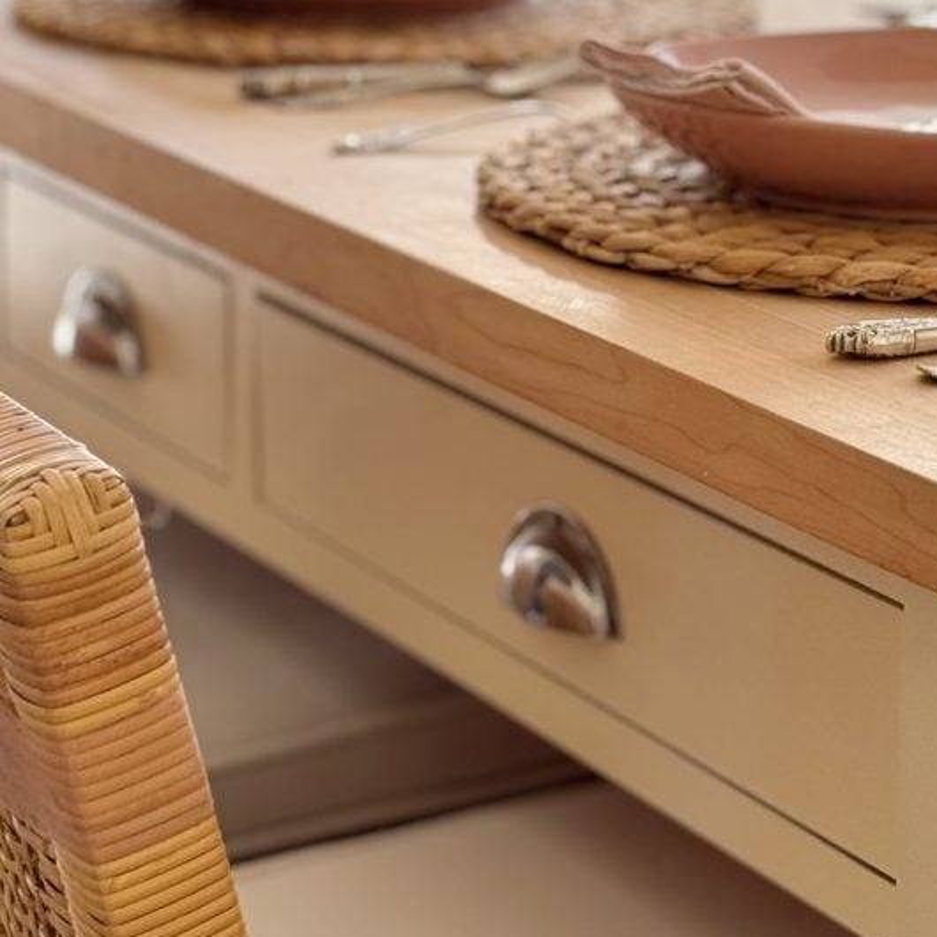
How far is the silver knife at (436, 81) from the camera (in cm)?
133.2
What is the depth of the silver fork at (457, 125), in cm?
125.8
